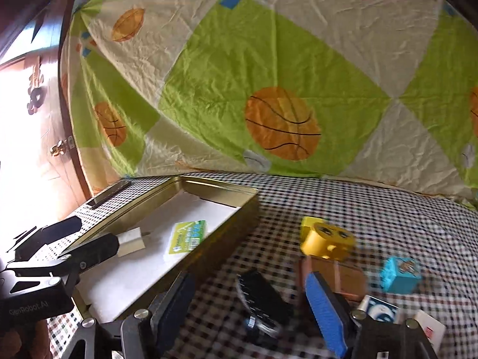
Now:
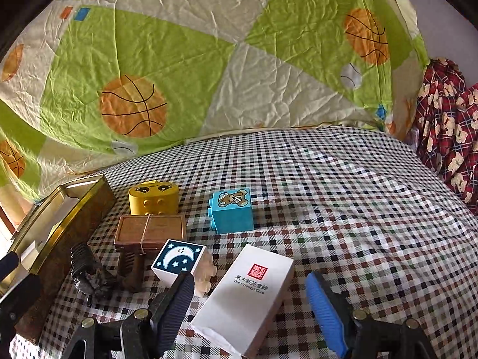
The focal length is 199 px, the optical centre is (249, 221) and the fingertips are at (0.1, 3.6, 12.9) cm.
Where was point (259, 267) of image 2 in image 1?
[429, 329]
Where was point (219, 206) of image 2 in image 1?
[400, 272]
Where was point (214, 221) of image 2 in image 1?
[390, 282]
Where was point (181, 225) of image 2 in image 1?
[363, 279]
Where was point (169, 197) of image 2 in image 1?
[349, 247]
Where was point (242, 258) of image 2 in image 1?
[419, 320]
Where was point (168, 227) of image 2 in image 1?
[354, 279]
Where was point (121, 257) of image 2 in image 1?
[300, 296]
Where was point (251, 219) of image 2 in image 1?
[413, 286]
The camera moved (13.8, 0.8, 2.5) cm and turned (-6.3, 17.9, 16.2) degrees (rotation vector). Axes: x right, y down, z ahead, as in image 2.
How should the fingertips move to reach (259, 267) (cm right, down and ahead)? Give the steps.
Match in image 1: (429, 329)
Lens distortion: too large to triangulate
Depth ≈ 13.7 cm
Right of the camera = (x − centre x) × depth ÷ focal length = (259 − 249) × 13.7 ÷ 199 = 0.7 cm
Down from the camera = (y − centre y) × depth ÷ focal length = (267 − 221) × 13.7 ÷ 199 = 3.2 cm
Offset = (right, down, depth) − fingertips = (0.7, 3.2, 13.7) − (0.1, 3.6, 12.9) = (0.6, -0.4, 0.8) cm
Between the fingers? maybe
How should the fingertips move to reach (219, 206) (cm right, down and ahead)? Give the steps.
Match in image 1: (400, 272)
Lens distortion: too large to triangulate
Depth ≈ 18.4 cm
Right of the camera = (x − centre x) × depth ÷ focal length = (219 − 249) × 18.4 ÷ 199 = -2.8 cm
Down from the camera = (y − centre y) × depth ÷ focal length = (206 − 221) × 18.4 ÷ 199 = -1.4 cm
Offset = (right, down, depth) − fingertips = (-2.8, -1.4, 18.4) − (0.1, 3.6, 12.9) = (-2.9, -5.0, 5.5) cm
Between the fingers? no
